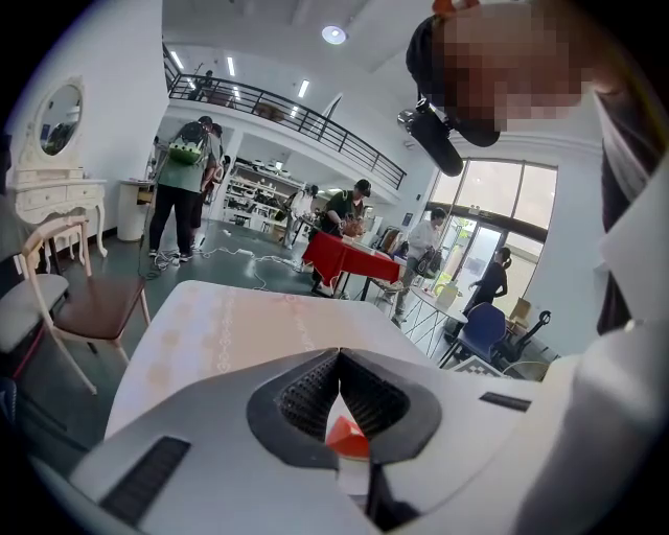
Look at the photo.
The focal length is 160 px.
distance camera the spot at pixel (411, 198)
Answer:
3.79 meters
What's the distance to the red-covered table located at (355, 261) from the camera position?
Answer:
1.23 meters
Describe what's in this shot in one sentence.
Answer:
A wrist or hand-held gripper view over a pale patterned table in a bright, high-ceilinged room, with several people, chairs, a white vanity with a mirror and a balcony railing in the background.
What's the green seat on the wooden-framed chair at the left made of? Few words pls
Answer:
The seat is brown, not green
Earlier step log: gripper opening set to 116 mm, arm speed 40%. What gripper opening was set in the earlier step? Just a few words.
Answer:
116 mm
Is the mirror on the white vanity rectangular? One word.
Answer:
No
